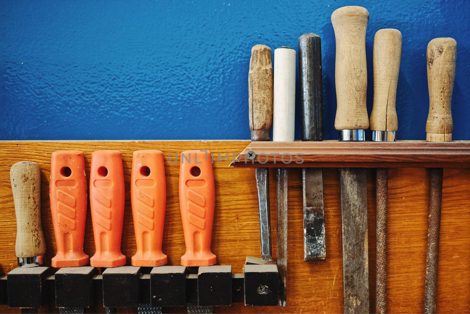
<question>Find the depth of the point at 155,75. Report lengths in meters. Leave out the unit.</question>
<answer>0.428</answer>
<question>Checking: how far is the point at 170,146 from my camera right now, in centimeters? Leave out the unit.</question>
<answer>40.7</answer>
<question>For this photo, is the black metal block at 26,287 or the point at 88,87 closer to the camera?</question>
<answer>black metal block at 26,287</answer>
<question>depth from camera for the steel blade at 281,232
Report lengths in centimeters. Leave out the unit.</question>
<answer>39.4</answer>
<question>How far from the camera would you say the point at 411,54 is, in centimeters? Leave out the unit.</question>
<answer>42.3</answer>
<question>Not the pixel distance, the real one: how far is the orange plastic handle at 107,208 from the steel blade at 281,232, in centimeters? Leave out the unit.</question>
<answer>17.9</answer>
